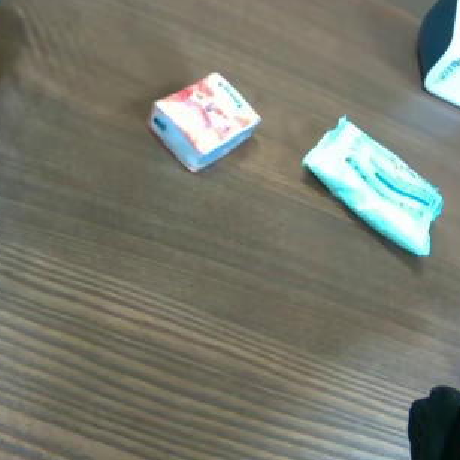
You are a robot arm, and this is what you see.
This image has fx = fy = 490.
the package seen at x=366, y=176 estimated length (millimeters): 111
the package seen at x=366, y=176 observed depth (millimeters): 386
